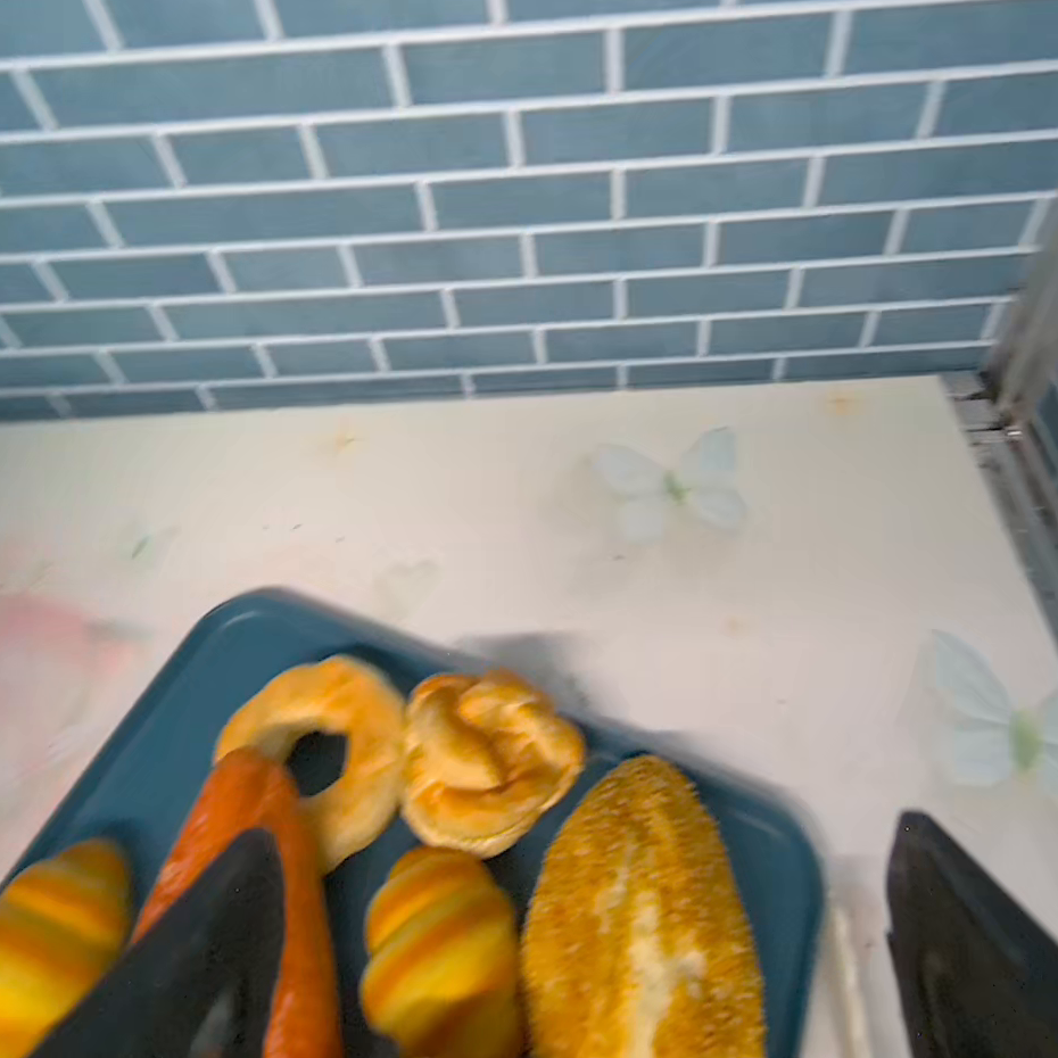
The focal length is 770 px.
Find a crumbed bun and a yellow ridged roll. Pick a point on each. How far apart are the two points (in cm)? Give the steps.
Crumbed bun: at (641, 959), depth ≈ 30.8 cm
Yellow ridged roll: at (436, 992), depth ≈ 31.5 cm
Offset in the image plane ≈ 8.5 cm
Depth offset = 31.5 − 30.8 = 0.7 cm
Distance = √(offset in the image plane² + depth offset²) = √(8.5² + 0.7²) = 8.5 cm
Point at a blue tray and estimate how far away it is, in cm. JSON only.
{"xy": [270, 631], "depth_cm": 48.2}
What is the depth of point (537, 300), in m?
0.56
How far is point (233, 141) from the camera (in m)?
0.47
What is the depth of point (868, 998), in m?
0.35
